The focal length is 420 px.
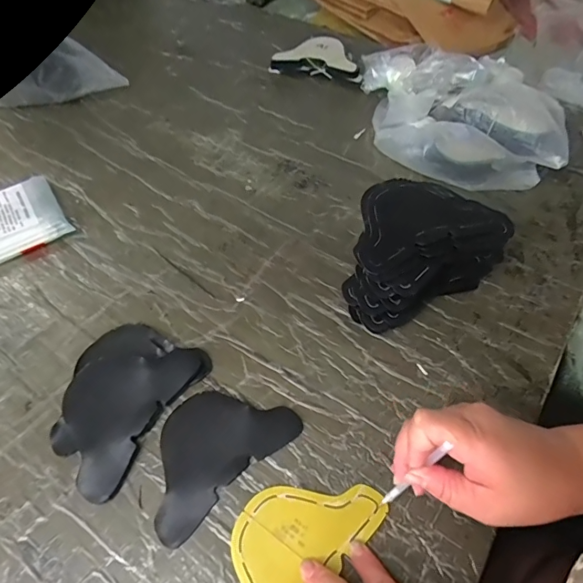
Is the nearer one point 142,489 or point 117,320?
point 142,489

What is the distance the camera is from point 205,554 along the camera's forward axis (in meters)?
0.324

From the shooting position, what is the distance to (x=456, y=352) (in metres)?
0.410

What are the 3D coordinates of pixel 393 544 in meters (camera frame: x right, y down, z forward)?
(0.078, 0.194, 0.322)

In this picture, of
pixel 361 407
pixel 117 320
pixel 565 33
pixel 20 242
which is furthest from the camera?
pixel 565 33

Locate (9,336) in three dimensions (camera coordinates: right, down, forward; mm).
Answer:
(-291, 47, 436)

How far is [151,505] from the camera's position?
0.345 m

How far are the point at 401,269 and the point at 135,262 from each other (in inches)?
11.73

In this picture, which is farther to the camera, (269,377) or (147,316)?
(147,316)

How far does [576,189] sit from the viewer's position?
1.726 ft

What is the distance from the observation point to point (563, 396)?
1.552ft

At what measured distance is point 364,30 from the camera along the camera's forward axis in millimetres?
737

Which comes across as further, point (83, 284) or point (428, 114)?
point (428, 114)

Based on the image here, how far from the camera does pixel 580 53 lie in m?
0.713

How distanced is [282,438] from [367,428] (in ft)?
0.250

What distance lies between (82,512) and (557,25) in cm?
101.4

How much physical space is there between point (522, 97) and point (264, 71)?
383 millimetres

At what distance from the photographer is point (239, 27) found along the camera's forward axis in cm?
74.4

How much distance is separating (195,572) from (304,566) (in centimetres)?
8.3

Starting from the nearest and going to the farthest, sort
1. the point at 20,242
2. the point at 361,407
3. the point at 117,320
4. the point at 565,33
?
1. the point at 361,407
2. the point at 117,320
3. the point at 20,242
4. the point at 565,33

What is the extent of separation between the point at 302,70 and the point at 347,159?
0.669 feet

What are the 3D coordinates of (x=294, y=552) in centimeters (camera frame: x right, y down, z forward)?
(0.3, 19.9, 32.0)

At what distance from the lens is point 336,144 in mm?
585
